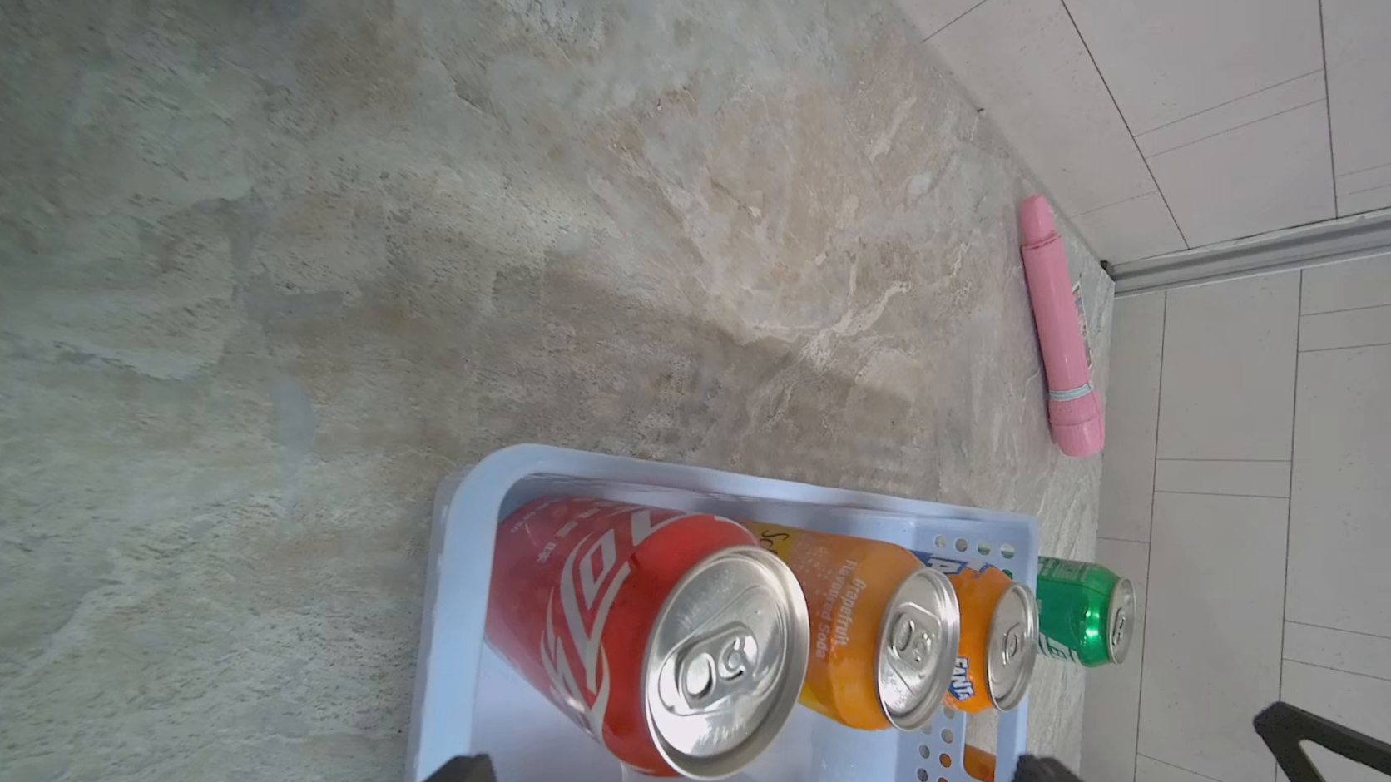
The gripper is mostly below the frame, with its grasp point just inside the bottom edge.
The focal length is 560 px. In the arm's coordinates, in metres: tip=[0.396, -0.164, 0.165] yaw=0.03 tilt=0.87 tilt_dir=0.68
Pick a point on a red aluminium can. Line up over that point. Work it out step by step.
Red aluminium can: at (655, 626)
Where the gripper would land: (635, 705)
Gap right in the picture ≈ 0.002 m
Gap up in the picture ≈ 0.016 m
Picture right, in the arm's axes = (cos(yaw), sin(yaw)) = (cos(0.03), sin(0.03)) = (1.000, 0.030)
Picture up, in the arm's axes = (-sin(yaw), cos(yaw)) = (-0.030, 1.000)
Move = gap right · picture right + gap up · picture up = 0.002 · (1.000, 0.030) + 0.016 · (-0.030, 1.000) = (0.002, 0.016) m
Goal = tip + move = (0.396, -0.164) + (0.002, 0.016) = (0.398, -0.148) m
Length of the move = √(0.002² + 0.016²) = 0.016 m
Lined up to begin with (within 0.02 m)? 0.016 < 0.02, so yes
